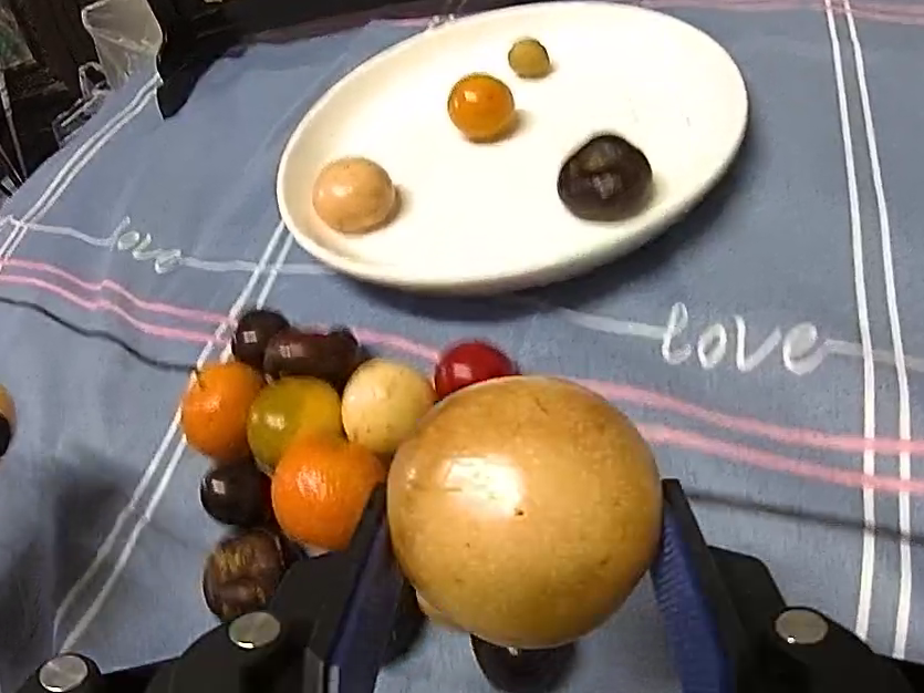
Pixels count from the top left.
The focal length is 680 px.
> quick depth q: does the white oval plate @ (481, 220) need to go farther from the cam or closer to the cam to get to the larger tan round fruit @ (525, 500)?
Closer.
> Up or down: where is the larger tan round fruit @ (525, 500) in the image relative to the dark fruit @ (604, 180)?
Down.
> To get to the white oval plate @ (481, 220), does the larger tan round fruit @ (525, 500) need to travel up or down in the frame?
Up.
